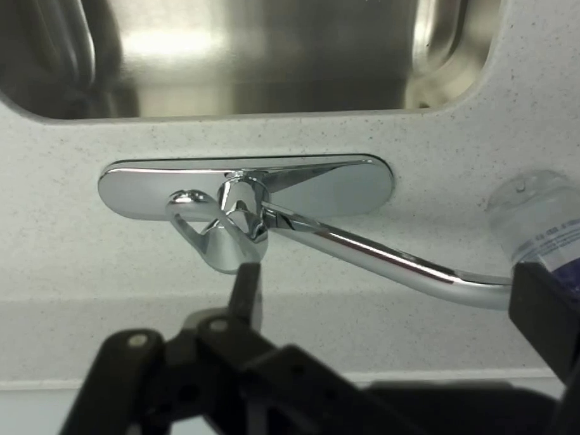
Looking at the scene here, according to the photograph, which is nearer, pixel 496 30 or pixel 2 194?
pixel 496 30

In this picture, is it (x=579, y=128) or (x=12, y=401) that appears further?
(x=12, y=401)

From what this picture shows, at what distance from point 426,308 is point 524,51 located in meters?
0.259

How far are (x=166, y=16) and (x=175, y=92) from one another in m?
0.074

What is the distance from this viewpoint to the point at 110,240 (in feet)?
1.487

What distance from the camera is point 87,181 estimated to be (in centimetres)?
41.1

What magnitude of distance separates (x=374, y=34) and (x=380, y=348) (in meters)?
0.315

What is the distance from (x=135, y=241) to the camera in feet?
1.492

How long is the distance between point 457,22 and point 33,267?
0.482 m

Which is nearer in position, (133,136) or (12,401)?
(133,136)

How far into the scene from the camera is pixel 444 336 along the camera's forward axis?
44.9cm

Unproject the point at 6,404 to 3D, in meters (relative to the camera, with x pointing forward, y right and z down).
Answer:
(0.421, -0.255, 0.168)

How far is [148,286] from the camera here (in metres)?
0.495

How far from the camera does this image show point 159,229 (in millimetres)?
445

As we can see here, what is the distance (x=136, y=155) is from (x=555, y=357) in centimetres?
34.6

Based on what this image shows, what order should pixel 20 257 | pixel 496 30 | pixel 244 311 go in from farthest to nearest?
pixel 20 257
pixel 496 30
pixel 244 311

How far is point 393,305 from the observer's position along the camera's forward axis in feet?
1.582

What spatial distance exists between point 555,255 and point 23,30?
0.492 metres

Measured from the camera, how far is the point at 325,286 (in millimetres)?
496

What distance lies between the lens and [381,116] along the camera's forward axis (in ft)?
1.223

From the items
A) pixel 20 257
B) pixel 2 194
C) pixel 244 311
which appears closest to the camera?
pixel 244 311

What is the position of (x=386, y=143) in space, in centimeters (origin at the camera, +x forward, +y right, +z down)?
(38.8, 8.1, -6.2)

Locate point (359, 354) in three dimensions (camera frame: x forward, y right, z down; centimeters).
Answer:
(43.7, 6.6, 12.9)
